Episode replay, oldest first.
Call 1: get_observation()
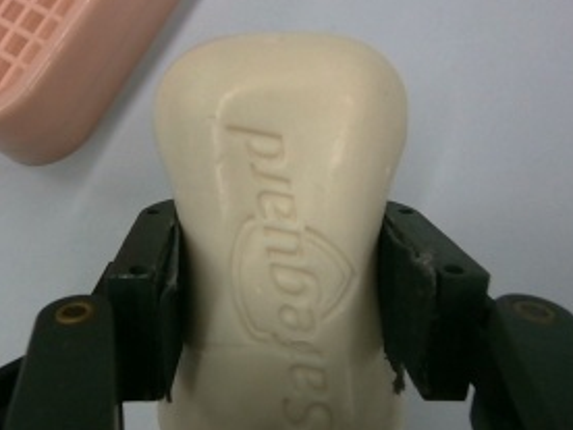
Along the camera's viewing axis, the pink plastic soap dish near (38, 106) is 4.9 inches out.
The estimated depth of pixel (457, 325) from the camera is 2.9 inches.
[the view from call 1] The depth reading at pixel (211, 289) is 3.3 inches.
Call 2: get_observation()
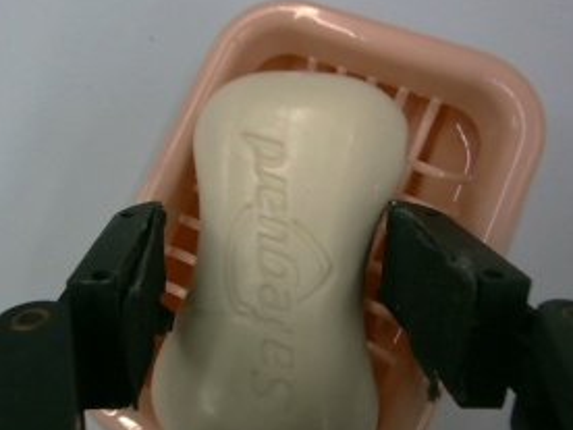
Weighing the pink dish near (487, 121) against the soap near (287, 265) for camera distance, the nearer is the soap.
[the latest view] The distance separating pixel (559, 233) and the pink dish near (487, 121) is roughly 1.7 inches.
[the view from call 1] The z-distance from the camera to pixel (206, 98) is 3.2 inches.
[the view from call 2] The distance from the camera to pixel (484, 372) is 2.8 inches.
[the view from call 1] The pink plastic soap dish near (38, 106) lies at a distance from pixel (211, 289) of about 3.4 inches.
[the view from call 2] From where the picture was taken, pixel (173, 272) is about 4.5 inches away.
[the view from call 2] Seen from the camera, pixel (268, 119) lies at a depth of 3.3 inches.
